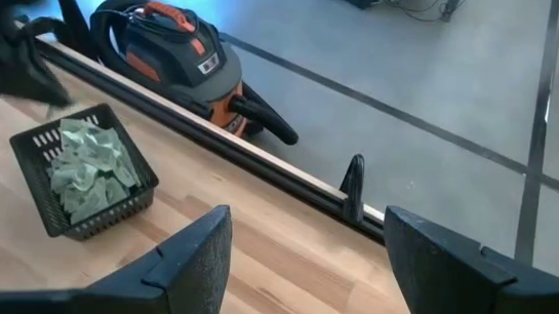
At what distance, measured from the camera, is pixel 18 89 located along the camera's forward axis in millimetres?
309

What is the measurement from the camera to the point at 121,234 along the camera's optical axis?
377mm

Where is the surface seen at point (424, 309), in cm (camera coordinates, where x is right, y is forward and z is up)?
(3.6, 8.2, -3.8)

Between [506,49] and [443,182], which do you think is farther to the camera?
[506,49]

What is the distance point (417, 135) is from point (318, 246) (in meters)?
1.61

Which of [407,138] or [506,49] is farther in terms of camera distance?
[506,49]

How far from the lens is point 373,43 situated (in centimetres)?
236.5

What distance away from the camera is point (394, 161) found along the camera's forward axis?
1.68 meters

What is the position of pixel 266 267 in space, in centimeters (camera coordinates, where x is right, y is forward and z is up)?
(-1.5, 37.0, -12.2)

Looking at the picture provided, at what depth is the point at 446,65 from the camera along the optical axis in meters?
2.29

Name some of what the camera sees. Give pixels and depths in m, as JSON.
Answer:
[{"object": "orange-black vacuum", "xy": [164, 47], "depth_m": 1.080}]

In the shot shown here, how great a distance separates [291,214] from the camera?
414 mm

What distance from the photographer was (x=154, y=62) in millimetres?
1108

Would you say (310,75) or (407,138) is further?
(310,75)

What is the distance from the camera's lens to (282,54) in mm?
2164

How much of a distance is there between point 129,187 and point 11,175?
0.508ft

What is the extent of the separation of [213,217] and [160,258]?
0.03 m

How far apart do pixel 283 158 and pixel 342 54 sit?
101.0 cm
